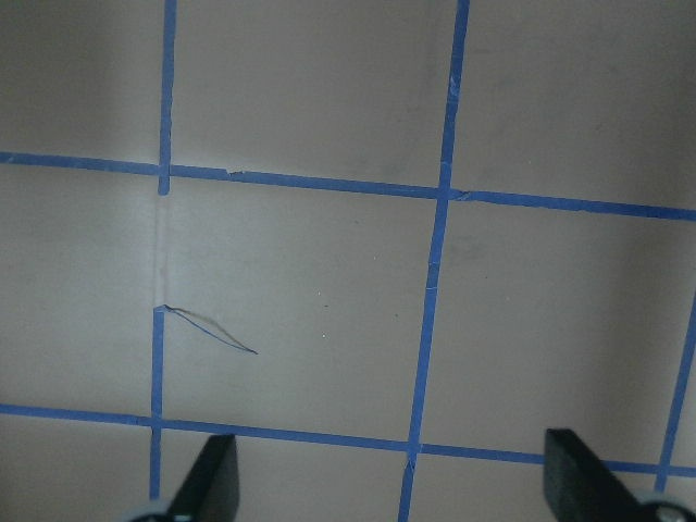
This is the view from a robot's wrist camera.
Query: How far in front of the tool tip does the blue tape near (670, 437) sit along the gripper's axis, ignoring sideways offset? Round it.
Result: The blue tape near (670, 437): 30 cm.
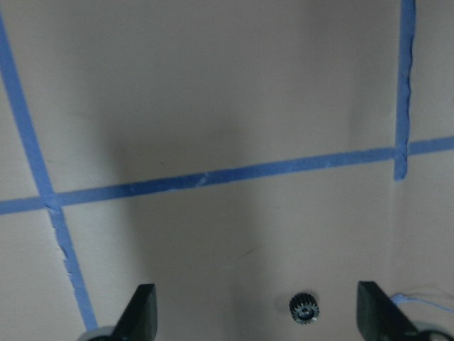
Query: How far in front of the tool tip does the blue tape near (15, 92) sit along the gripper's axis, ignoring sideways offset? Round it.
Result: The blue tape near (15, 92): 5 cm.
